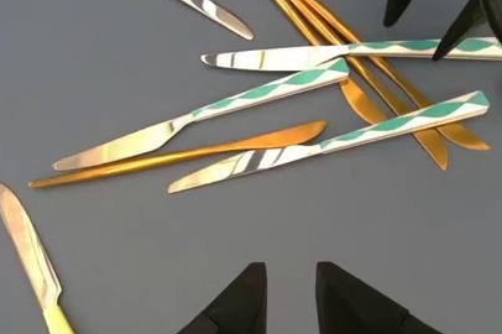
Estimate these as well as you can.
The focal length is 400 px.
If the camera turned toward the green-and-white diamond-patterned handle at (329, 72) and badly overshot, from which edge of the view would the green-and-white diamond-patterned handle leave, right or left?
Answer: Left.
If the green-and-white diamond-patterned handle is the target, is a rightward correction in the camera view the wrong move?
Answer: No.
